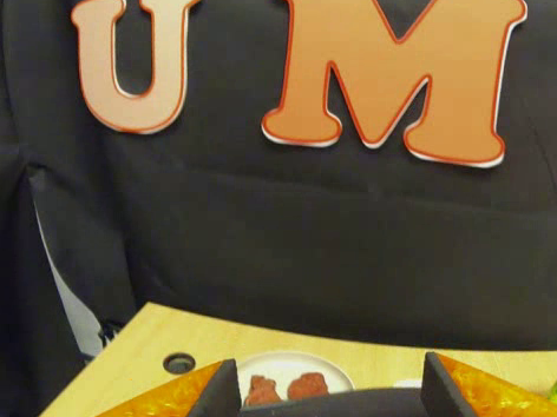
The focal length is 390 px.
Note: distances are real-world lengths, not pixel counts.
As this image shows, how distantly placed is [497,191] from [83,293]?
1.030 meters

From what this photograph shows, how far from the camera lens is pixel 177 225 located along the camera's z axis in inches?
28.10

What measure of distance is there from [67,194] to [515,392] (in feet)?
3.148

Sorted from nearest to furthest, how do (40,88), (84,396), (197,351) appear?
1. (84,396)
2. (197,351)
3. (40,88)

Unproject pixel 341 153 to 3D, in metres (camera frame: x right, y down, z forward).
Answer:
(0.092, -0.092, 0.545)

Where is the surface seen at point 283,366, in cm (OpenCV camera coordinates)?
(0.3, 28.8, 55.6)

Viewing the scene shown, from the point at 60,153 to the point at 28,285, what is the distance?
1.282ft

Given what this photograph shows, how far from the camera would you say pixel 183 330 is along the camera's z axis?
0.679m

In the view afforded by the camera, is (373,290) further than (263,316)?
No

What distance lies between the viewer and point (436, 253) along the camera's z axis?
0.567 metres

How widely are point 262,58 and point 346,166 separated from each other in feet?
0.734

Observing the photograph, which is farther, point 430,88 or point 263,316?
point 263,316

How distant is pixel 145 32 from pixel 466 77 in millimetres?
520

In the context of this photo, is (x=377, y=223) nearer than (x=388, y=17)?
No

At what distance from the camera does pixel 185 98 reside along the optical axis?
58.5 cm

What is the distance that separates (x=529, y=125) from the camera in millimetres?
452

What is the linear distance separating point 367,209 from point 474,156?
18.9 centimetres

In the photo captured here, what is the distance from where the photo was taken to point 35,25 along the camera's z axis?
620mm

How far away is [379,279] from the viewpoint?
614 millimetres

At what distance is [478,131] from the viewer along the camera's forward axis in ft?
1.556

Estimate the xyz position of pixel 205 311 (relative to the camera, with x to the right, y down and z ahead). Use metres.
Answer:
(-0.164, 0.257, 0.795)

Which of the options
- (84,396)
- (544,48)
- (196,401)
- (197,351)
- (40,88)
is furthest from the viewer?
(40,88)

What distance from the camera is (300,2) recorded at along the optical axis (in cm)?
46.3
